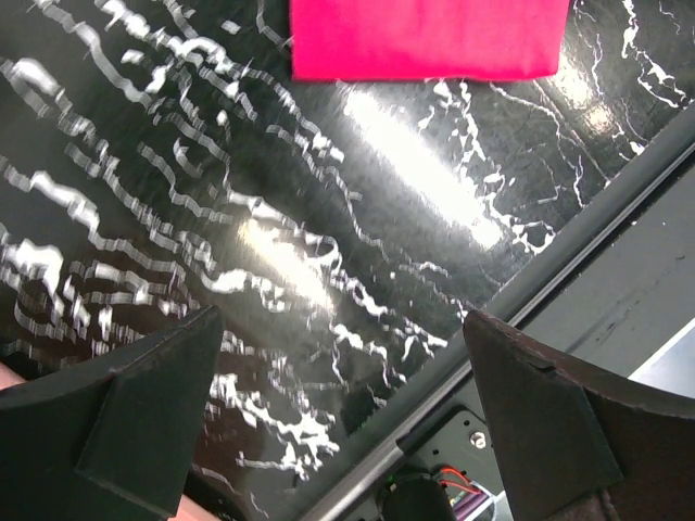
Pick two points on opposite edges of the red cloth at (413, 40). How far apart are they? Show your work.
Physical size: about 17.3 cm
Endpoints: (293, 40), (560, 40)
Size in pixels = 560 - 293 = 267 px
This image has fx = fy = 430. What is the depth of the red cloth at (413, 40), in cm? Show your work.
Distance from the camera = focal length * physical size / size in pixels = 430 * 17.3 / 267 = 27.9 cm
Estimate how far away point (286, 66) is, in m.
0.29
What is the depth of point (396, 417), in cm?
39.9
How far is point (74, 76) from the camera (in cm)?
28.1
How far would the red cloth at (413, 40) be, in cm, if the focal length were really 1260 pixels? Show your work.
Distance from the camera = focal length * physical size / size in pixels = 1260 * 17.3 / 267 = 81.6 cm
